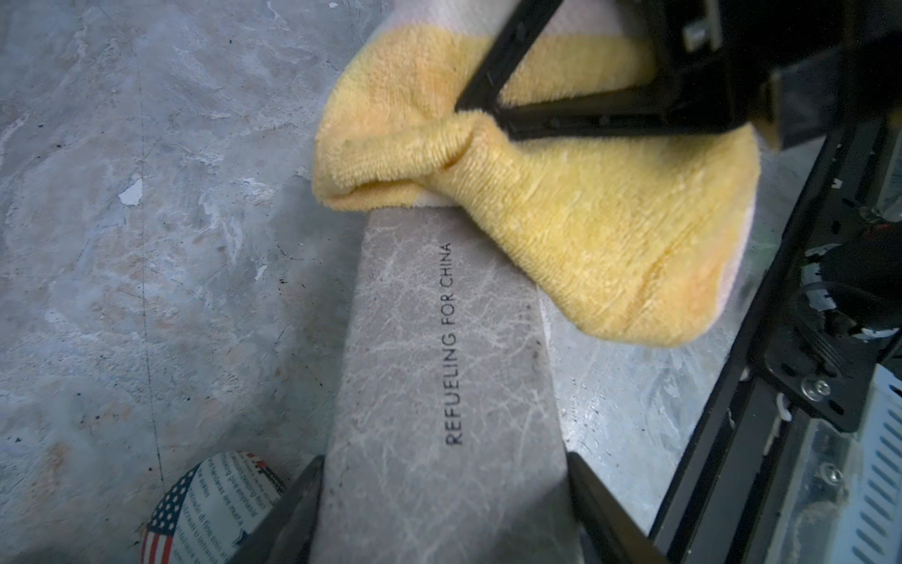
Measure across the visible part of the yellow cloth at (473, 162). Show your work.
Actual size ~ 15.9 cm
Opposite edges: (324, 111), (740, 255)
Apparent size = sqrt((740 - 324)**2 + (255 - 111)**2) = 440 px
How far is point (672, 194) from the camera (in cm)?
9.9
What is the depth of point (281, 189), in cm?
24.2
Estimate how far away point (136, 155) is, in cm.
24.1
